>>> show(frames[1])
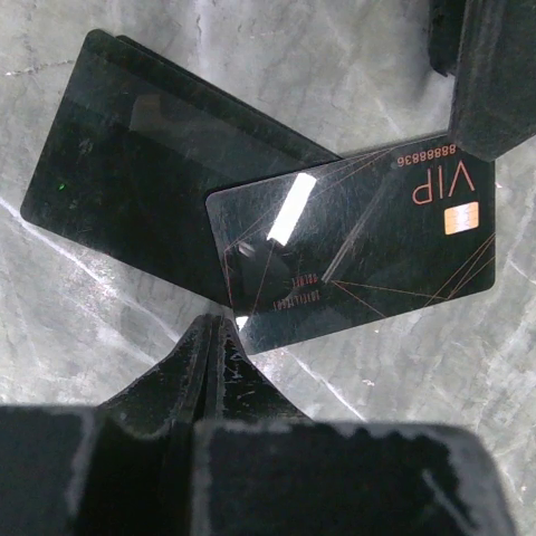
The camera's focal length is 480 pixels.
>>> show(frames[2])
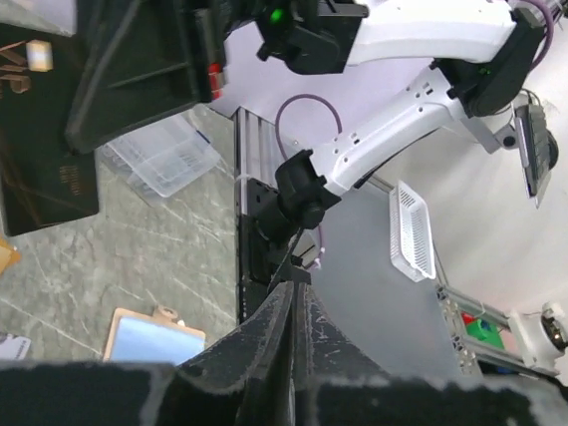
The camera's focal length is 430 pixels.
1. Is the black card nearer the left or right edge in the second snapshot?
Left.
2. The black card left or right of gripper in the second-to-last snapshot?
Right.
